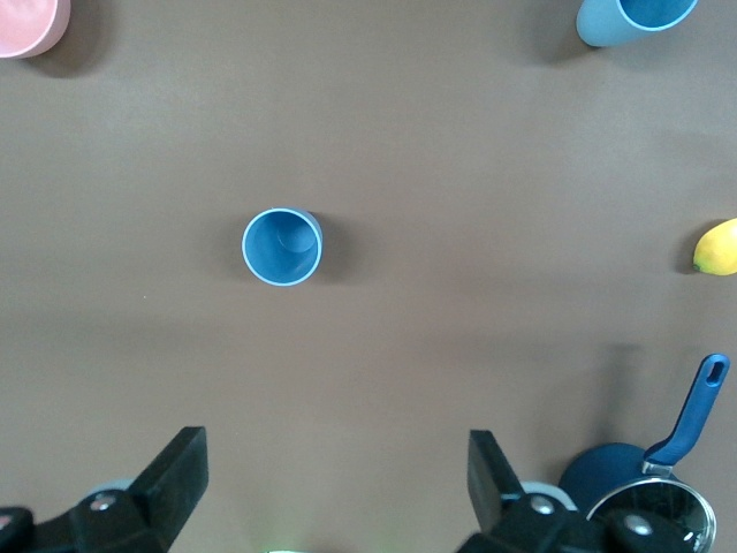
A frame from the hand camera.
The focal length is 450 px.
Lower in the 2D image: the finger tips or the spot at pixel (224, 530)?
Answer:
the spot at pixel (224, 530)
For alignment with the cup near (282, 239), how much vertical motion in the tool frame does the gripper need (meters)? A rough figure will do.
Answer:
0.06 m up
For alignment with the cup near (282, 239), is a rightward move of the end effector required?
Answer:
nope
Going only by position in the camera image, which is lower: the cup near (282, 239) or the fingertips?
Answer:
the fingertips
